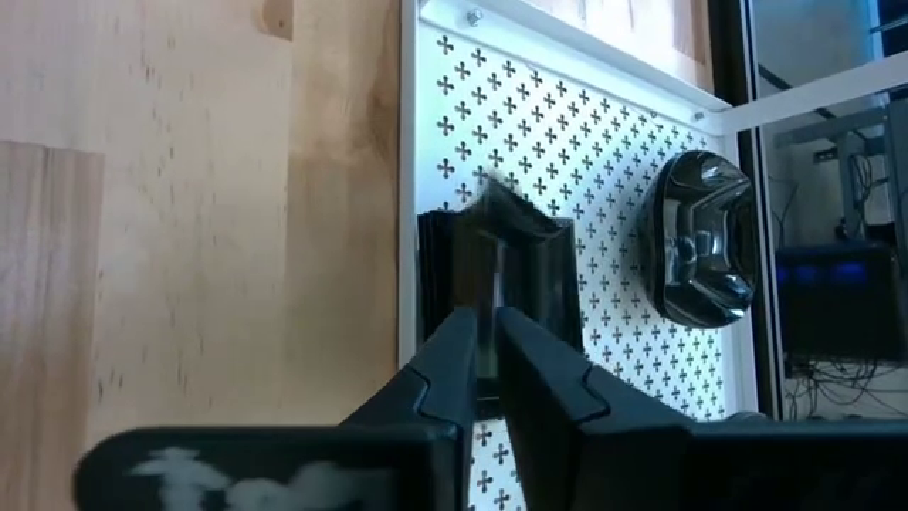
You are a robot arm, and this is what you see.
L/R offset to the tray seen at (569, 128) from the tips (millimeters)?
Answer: 43 millimeters right
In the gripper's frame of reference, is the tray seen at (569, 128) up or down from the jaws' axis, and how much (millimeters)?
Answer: 35 millimeters up
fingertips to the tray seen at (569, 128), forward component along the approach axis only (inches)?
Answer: approximately 4.8 inches
